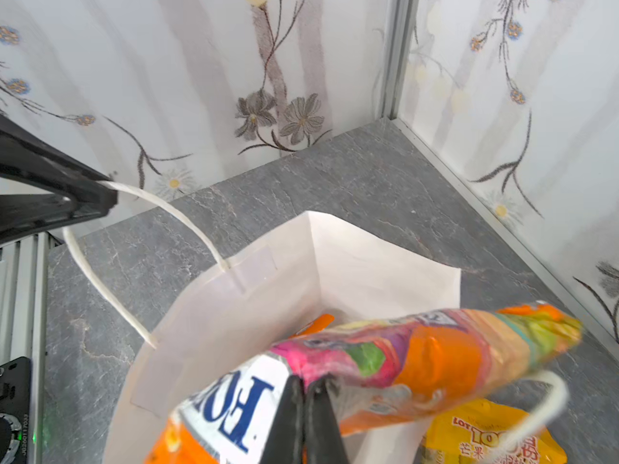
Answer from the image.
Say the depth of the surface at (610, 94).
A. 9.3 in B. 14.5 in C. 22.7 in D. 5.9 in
B
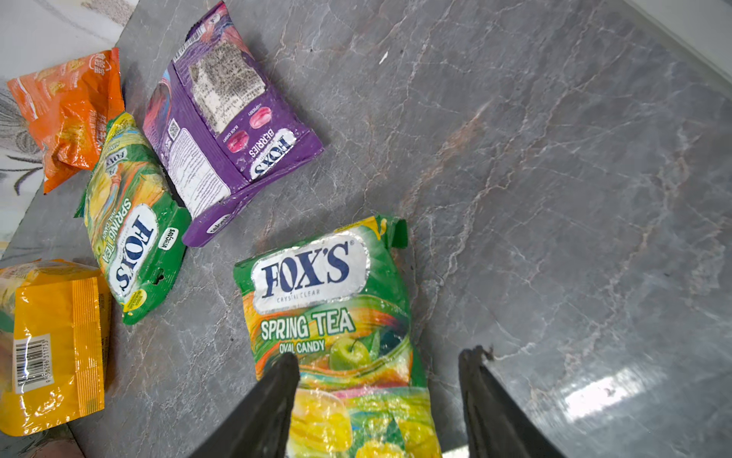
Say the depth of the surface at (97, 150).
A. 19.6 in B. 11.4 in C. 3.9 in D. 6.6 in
B
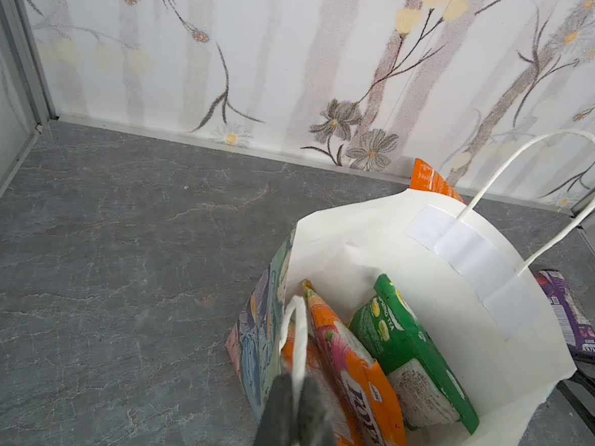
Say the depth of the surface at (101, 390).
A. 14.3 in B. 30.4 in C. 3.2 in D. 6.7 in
A
